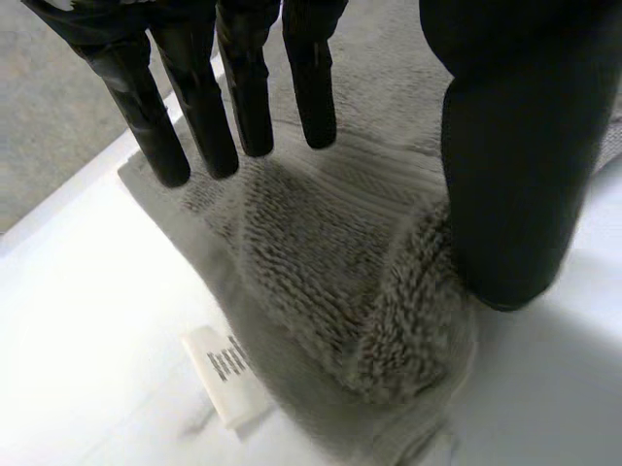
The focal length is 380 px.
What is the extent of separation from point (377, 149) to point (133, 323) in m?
0.143

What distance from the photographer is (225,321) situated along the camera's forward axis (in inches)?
5.66

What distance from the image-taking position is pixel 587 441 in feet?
0.269

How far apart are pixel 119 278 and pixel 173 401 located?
114mm

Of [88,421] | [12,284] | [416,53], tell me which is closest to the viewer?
[88,421]

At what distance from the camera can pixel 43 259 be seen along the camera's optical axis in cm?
34.3

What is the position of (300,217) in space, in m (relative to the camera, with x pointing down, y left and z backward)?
(-0.007, 0.004, -0.151)

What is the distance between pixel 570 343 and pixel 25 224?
2.044 feet

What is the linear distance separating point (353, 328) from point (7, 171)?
635mm

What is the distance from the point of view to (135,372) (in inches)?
6.37

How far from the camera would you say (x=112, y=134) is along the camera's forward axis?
586 millimetres

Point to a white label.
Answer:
(226, 374)

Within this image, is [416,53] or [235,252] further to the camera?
[416,53]

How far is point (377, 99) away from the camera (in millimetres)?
195

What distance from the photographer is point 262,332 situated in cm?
12.6

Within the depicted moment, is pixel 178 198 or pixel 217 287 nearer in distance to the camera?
pixel 217 287

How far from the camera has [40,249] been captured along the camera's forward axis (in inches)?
14.70

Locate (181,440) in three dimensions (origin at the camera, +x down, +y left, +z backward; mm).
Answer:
(70, 44, -129)
